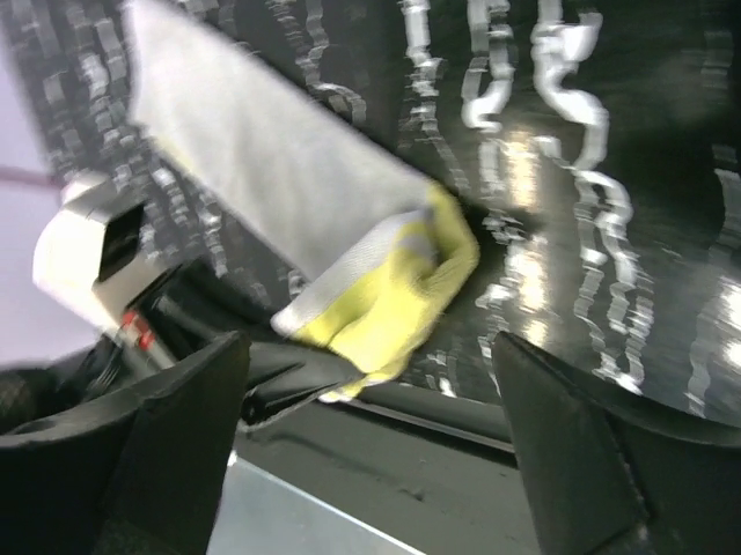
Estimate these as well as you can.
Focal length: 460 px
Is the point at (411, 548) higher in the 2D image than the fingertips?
no
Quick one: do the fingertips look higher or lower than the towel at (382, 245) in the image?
lower
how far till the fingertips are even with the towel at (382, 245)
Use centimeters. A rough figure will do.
9
